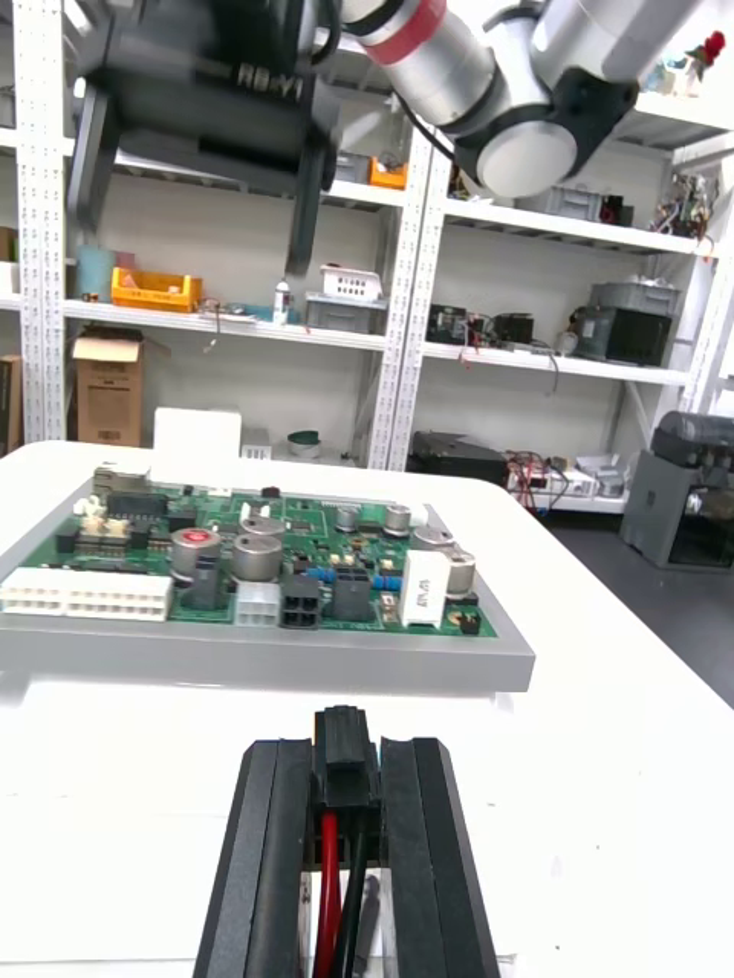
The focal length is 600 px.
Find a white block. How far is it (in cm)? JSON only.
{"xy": [424, 578], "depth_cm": 22.7}
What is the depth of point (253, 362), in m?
2.834
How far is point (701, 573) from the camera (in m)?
2.781
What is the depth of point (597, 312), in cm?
300.7
